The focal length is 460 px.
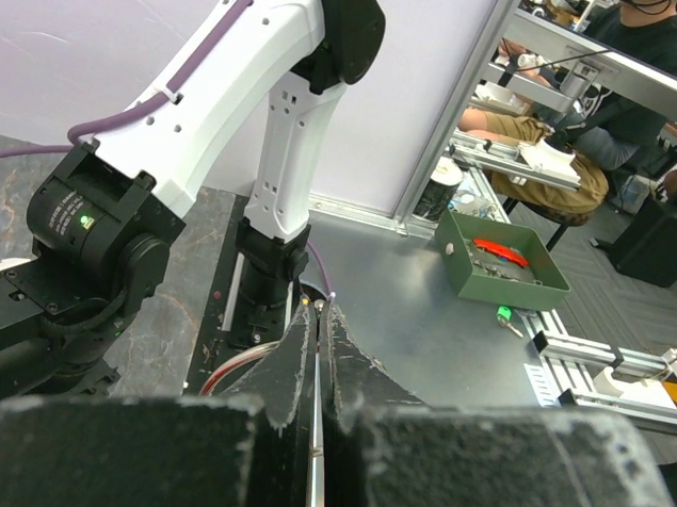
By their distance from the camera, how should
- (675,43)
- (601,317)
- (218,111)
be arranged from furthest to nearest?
(601,317), (675,43), (218,111)

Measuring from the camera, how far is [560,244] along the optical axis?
295.3cm

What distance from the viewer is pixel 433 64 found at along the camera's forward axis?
0.752m

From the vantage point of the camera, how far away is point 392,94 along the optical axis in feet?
2.565

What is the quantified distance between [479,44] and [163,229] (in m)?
0.626

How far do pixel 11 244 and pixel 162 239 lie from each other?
0.418 metres

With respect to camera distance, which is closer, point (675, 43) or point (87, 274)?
point (87, 274)

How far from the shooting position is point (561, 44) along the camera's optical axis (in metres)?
0.807

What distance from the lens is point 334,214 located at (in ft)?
2.895

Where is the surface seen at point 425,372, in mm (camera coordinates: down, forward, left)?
(167, 650, -122)

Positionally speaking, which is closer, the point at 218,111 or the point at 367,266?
the point at 218,111

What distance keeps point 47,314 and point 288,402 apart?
25.4cm

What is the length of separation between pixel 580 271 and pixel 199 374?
9.033 ft

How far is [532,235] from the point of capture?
37.08 inches

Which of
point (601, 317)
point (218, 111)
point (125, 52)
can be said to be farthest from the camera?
point (601, 317)

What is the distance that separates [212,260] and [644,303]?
284.6 cm

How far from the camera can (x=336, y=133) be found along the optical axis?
2.698ft

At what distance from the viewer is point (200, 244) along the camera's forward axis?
27.58 inches

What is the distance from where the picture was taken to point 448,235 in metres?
0.873

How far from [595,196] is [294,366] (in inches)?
65.87

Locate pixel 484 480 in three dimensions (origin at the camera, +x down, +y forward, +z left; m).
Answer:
(0.015, 0.030, -0.009)

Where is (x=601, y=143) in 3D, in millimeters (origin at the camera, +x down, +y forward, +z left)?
(-325, 1368, -773)

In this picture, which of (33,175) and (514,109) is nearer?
(33,175)
